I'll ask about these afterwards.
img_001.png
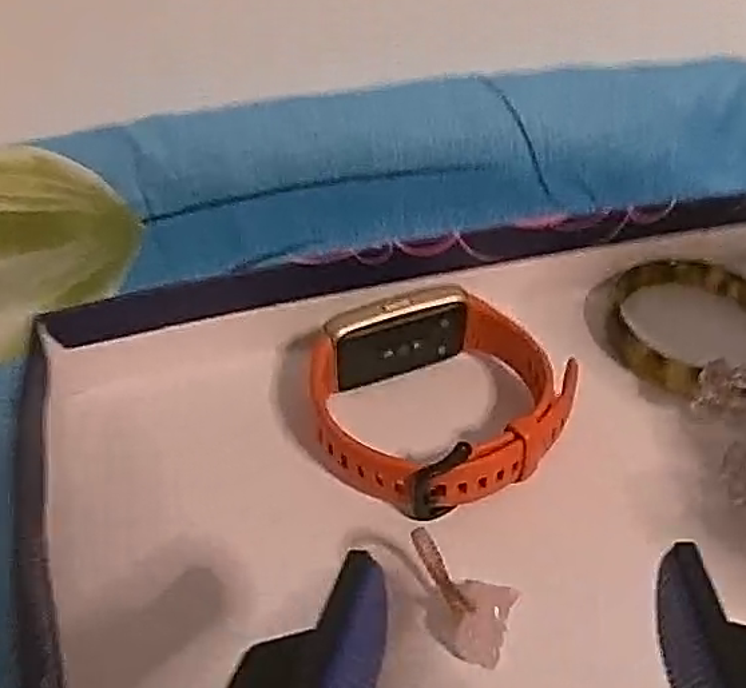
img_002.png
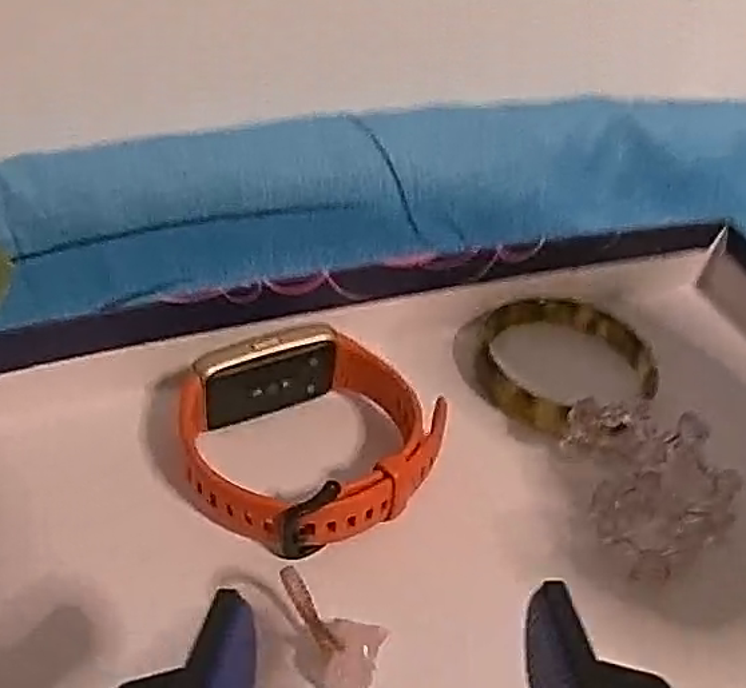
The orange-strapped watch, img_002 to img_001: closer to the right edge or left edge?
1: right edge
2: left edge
1: right edge
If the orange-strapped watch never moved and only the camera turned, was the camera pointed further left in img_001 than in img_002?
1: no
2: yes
2: yes
